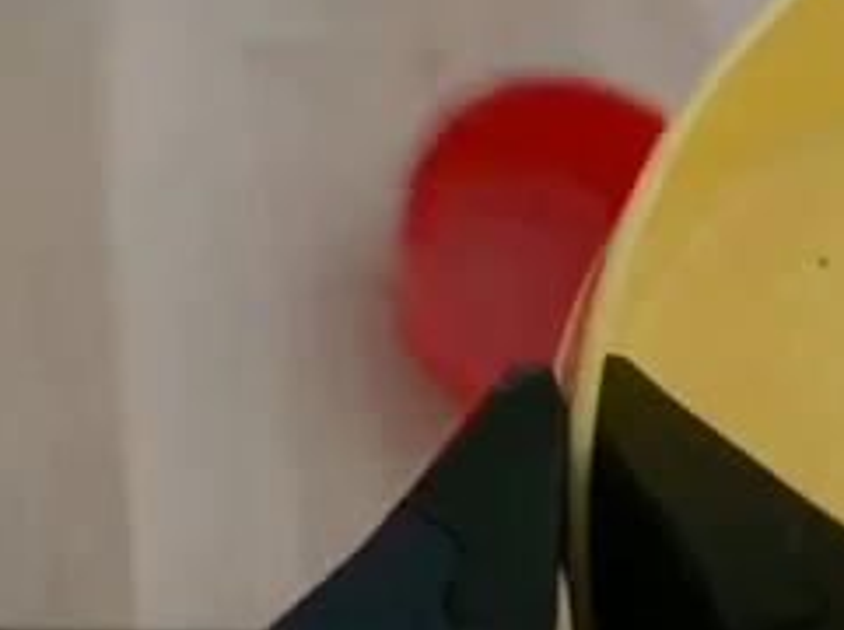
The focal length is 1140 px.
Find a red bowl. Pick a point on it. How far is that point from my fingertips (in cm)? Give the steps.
Where the fingertips would meet: at (555, 403), depth ≈ 10.9 cm
Red bowl: at (527, 166), depth ≈ 39.3 cm
Forward = object depth − fingertip depth = 39.3 − 10.9 = 28.4 cm
Right of the fingertips ≈ 1.8 cm
Down from the fingertips ≈ -3.4 cm
Straight-line distance = √(forward² + right² + down²) = √(28.4² + 1.8² + (-3.4)²) = 28.7 cm
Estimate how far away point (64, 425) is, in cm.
31.7
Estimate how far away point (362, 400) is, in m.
0.35
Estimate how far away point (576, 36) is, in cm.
43.5
